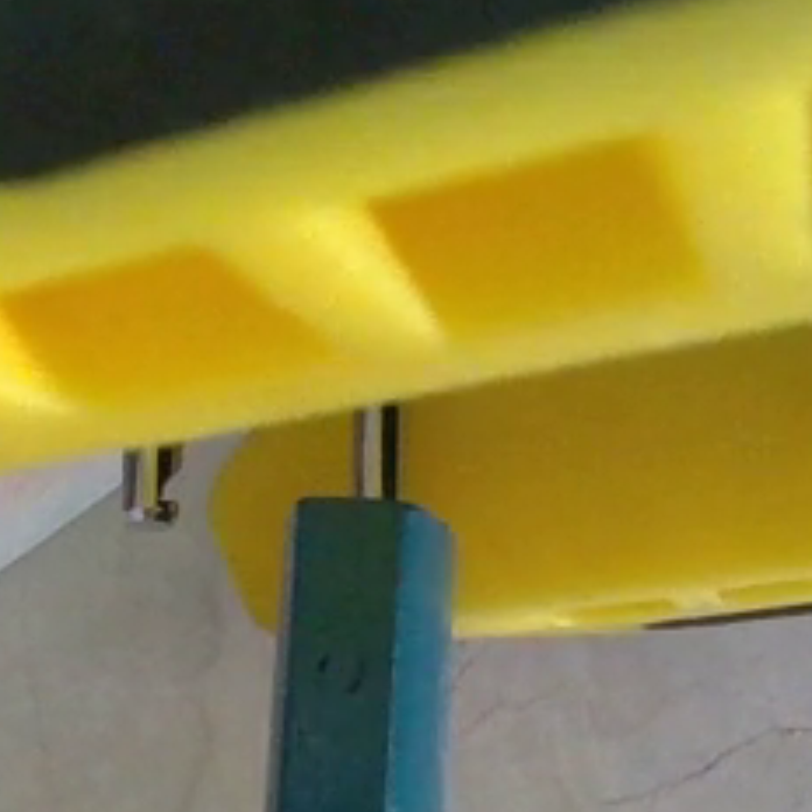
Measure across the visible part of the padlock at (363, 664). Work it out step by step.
Real size ≈ 1.1 cm
Edge pixels: (277, 658), (448, 671)
Apparent size = √((448 − 277)² + (671 − 658)²) = 171 px
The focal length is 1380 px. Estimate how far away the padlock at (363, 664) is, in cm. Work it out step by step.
Depth = focal length × real size ÷ apparent size = 1380 × 1.1 ÷ 171 = 8.9 cm
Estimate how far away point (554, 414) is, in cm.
10.7
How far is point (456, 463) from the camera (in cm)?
10.9
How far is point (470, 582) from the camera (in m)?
0.108
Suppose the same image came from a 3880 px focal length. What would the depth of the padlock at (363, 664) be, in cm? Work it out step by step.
Depth = focal length × real size ÷ apparent size = 3880 × 1.1 ÷ 171 = 25.0 cm
